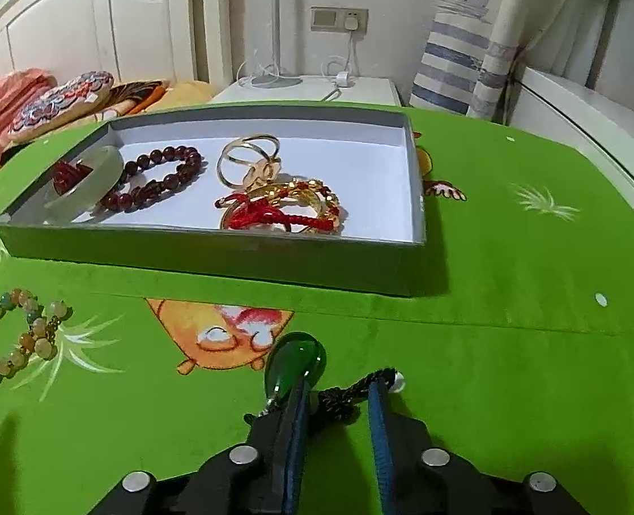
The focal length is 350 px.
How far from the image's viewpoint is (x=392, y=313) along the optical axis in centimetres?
15.4

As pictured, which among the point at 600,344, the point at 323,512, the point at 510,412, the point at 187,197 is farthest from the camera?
the point at 187,197

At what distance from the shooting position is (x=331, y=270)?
0.513 feet

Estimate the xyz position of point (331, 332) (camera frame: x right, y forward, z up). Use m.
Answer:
(0.006, 0.147, -0.032)

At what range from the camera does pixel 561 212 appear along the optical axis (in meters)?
0.226

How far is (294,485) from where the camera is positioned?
64 mm

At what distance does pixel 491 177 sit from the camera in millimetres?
255

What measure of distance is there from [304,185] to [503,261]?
12.3 cm

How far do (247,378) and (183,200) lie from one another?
14.0cm

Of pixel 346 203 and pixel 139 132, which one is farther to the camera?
pixel 139 132

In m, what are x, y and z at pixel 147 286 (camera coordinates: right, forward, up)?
(-0.089, 0.168, -0.013)

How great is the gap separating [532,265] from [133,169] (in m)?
0.297

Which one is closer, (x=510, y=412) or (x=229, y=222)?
(x=510, y=412)

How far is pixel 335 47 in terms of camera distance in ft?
3.248

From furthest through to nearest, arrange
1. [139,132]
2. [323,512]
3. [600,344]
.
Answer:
[139,132] > [600,344] > [323,512]

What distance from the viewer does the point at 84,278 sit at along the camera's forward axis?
174mm

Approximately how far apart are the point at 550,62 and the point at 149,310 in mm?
753

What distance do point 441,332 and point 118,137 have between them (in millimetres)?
345

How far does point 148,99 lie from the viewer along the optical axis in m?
0.908

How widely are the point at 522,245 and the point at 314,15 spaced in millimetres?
1068

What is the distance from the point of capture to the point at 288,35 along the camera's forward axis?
3.193 feet

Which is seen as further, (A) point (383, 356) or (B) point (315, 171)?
(B) point (315, 171)

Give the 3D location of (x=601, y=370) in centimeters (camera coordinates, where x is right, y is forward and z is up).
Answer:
(14.3, 12.5, -5.1)
